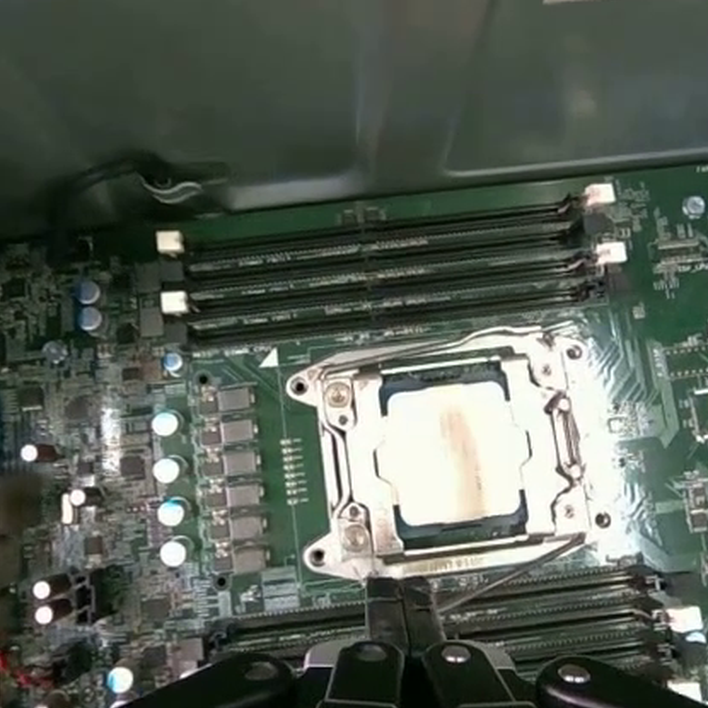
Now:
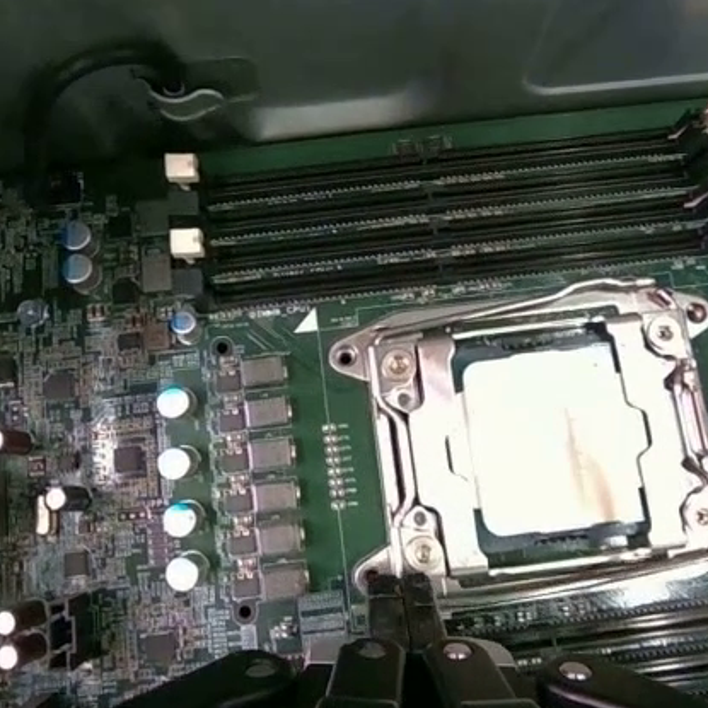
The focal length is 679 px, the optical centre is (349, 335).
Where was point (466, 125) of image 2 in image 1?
[398, 199]
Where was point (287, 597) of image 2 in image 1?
[253, 571]
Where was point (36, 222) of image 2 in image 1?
[55, 277]
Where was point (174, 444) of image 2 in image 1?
[166, 454]
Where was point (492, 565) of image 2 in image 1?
[406, 547]
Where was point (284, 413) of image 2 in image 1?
[251, 431]
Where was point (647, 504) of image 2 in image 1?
[526, 501]
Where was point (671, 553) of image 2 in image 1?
[543, 539]
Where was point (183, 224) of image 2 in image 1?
[171, 288]
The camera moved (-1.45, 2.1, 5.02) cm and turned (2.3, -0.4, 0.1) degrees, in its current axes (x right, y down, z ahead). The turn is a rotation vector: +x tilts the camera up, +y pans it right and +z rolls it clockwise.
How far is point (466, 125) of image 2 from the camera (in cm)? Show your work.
Same point in image 1: (398, 199)
Lens distortion: small
Without the rotation = (398, 199) rotated by (-2.3, 0.4, -0.1) degrees = (402, 227)
Shift in y = 227 - 125 = 102 px
Pixels from centre = 227 - 335 = -108 px
Depth = (focal length * move down - pixels from centre * move ahead) / shift = (679 * 2.1 - (-108) * 5.02) / 102 = (1425.9 - (-542.16)) / 102 = 1968.06 / 102 = 19.3 cm
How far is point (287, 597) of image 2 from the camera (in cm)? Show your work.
Same point in image 1: (253, 571)
Lens distortion: small
Without the rotation = (253, 571) rotated by (-2.3, 0.4, -0.1) degrees = (257, 602)
Shift in x = 257 - 287 = -30 px
Pixels from centre = 257 - 349 = -92 px
Depth = (focal length * move right - pixels from centre * move ahead) / shift = (679 * (-1.45) - (-92) * 5.02) / (-30) = (-984.55 - (-461.84)) / (-30) = -522.71 / (-30) = 17.4 cm
